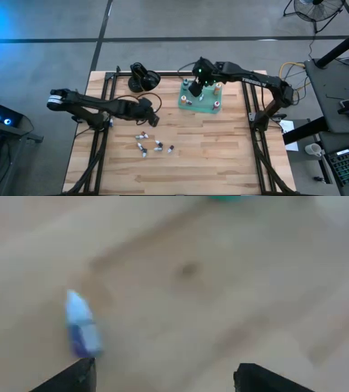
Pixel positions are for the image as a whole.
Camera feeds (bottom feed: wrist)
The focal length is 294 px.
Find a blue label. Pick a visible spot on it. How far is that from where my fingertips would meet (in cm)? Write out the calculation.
Where the fingertips would meet: at (169, 372), depth: about 11.0 cm
Blue label: at (84, 329), depth: about 20.3 cm
Forward = object depth - fingertip depth = 20.3 - 11.0 = 9.3 cm
Right of the fingertips: about -5.0 cm
Down from the fingertips: about -1.3 cm
Distance = sqrt(forward^2 + right^2 + down^2) = sqrt(9.3^2 + (-5.0)^2 + (-1.3)^2) = 10.6 cm
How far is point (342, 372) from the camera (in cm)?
25.4
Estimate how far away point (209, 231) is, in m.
0.255
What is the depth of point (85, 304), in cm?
21.4
